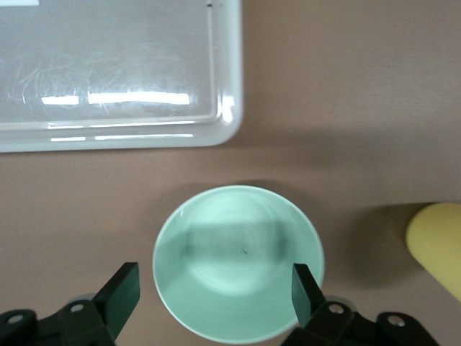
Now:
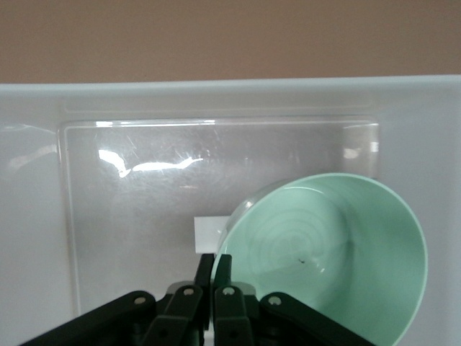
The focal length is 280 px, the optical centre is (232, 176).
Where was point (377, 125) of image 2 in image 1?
out of view
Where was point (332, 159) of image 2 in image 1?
out of view
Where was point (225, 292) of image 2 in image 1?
on the gripper
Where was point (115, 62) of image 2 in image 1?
out of view
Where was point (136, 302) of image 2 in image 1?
on the gripper
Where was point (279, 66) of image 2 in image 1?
out of view
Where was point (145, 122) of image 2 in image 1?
out of view
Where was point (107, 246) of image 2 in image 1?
out of view
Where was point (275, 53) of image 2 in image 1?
out of view
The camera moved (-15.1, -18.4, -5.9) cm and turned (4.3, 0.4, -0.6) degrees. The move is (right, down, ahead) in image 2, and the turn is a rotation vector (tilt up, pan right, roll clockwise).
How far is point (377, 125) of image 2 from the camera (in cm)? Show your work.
In image 1: out of view, so can't triangulate
Estimated depth ≈ 25.7 cm
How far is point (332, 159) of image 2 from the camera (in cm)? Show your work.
In image 1: out of view, so can't triangulate
Estimated depth ≈ 26.2 cm
